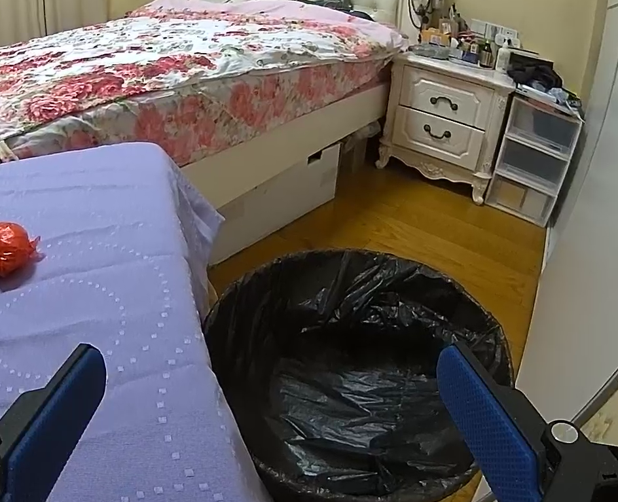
front-most of the bin at (357, 383), the point at (376, 110)	bin at (357, 383)
z offset the point at (501, 121) from the point at (70, 409) (metres)	1.397
Euclidean distance the bin at (357, 383) to the point at (399, 404) (metres)	0.053
more distant of the point at (23, 339) / the point at (7, 81)	point at (7, 81)
the point at (399, 404) z-depth (metres)	0.371
